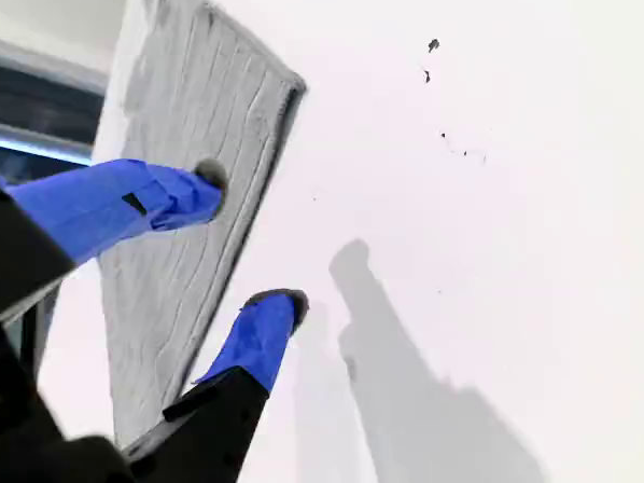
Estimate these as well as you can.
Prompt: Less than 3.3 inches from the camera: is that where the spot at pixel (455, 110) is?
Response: No.

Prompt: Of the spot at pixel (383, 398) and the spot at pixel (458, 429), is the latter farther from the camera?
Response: No.

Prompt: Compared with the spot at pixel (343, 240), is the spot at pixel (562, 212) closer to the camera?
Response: Yes.

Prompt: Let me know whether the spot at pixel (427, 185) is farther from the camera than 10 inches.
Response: No.

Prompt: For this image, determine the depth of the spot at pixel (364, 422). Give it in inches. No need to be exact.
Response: Around 6 inches.

